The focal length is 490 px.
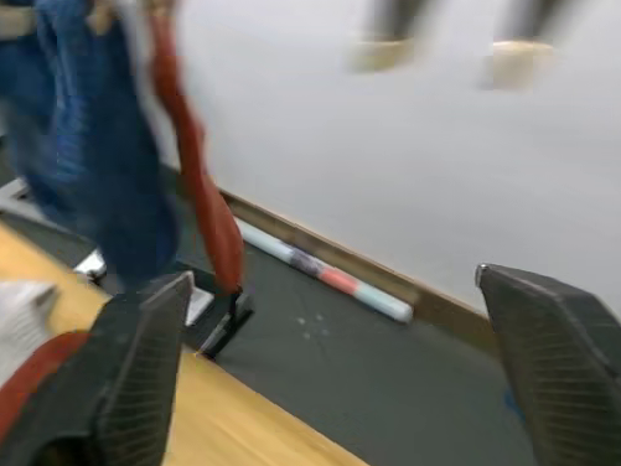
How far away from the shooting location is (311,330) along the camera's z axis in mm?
1123

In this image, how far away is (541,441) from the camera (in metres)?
0.08

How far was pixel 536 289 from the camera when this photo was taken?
0.280 feet

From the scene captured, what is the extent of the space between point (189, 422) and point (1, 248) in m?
0.21

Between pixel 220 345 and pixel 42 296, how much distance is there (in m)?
0.73

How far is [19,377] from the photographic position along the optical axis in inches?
10.16

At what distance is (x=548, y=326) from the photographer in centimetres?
7.9

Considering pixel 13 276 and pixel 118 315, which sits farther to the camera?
pixel 13 276

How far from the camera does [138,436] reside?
0.07 m

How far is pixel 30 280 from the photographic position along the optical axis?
32.9 cm

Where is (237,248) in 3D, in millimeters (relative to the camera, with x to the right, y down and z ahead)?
(-49, 11, 328)

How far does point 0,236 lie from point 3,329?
0.11m

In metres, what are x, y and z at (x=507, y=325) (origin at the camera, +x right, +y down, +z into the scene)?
(0.038, 0.018, 0.095)

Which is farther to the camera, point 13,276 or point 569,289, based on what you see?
point 13,276

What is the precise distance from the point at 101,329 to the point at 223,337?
0.99 m

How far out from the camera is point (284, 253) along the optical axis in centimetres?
126.5

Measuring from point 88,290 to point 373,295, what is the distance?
91.7 cm

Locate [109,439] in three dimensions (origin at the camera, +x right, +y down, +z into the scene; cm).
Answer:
(-2.6, 2.7, 6.2)

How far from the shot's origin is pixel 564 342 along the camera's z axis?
74mm

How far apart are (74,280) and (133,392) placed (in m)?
0.30
